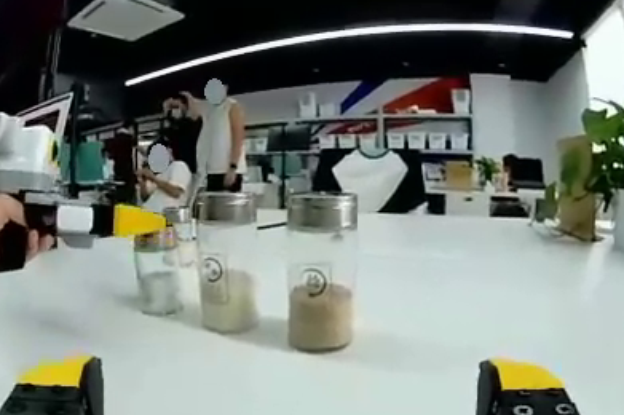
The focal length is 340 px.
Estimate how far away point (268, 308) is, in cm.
34.4
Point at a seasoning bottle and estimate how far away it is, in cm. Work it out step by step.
Location: (319, 219)
Opposite edges: (288, 272), (355, 272)
Span in pixels = 355 - 288 = 67 px
True span ~ 5.0 cm
Depth = focal length * true span / span in pixels = 340 * 5.0 / 67 = 25.4 cm
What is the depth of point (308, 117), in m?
5.052
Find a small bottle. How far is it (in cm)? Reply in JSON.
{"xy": [154, 248], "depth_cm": 31.0}
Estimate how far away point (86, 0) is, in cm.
227.1
